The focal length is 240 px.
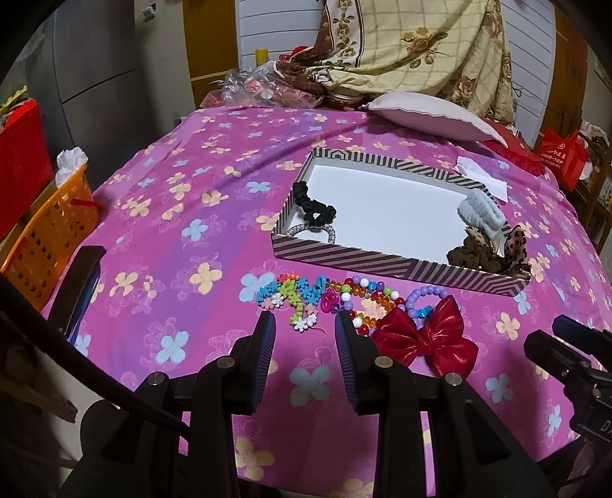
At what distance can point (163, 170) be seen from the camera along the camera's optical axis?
434 mm

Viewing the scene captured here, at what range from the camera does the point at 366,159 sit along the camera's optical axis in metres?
0.376

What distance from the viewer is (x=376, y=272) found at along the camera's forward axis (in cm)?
24.6

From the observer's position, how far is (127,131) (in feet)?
2.809

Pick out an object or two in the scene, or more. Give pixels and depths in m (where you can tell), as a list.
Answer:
- flower-bead bracelet (290, 295)
- striped tray (383, 264): 0.234 m
- red bow (425, 336): 0.176 m
- orange basket (49, 237)
- black scrunchie (313, 207): 0.306 m
- sparkly band (305, 226)

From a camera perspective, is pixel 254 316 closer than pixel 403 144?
Yes

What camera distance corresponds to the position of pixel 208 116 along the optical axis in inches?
24.43

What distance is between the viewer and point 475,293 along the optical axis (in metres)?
0.232

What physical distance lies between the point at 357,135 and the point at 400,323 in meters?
0.494

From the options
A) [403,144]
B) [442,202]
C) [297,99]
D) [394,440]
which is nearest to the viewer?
[394,440]

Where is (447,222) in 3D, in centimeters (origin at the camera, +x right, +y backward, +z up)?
(21.5, -31.0, 5.2)

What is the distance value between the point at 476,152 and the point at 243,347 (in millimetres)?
763

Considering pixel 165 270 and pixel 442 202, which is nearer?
pixel 165 270

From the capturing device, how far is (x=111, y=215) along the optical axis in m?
0.336

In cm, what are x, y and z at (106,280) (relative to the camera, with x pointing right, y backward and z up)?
(-28.1, -24.2, -3.2)

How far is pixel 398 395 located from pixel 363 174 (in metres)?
0.382

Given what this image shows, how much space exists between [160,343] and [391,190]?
1.262 feet

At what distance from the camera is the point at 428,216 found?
12.51 inches
